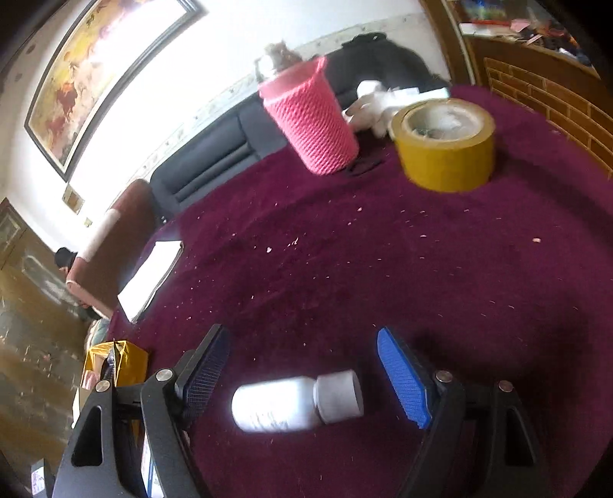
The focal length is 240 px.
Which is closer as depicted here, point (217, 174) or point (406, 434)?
point (406, 434)

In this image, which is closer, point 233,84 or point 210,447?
point 210,447

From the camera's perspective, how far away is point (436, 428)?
0.152ft

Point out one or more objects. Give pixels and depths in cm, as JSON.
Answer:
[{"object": "white pill bottle", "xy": [295, 402], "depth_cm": 11.7}]

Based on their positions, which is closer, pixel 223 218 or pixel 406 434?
pixel 406 434

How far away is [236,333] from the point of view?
21.1 centimetres

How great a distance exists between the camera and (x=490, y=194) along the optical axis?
0.15 metres

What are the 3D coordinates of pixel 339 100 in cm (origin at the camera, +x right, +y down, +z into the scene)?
(18.5, -83.1, 97.8)

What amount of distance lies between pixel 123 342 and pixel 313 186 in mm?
339

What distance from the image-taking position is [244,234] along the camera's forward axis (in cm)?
30.4

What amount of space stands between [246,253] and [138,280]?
0.33 metres

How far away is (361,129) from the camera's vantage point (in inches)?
11.20

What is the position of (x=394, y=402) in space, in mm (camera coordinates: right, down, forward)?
(55, 83, 116)

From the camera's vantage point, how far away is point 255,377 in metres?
0.17

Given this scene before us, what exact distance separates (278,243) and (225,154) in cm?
116.9

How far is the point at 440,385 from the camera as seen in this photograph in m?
0.06

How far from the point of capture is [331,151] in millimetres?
263

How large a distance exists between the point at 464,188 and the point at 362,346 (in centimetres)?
16.7
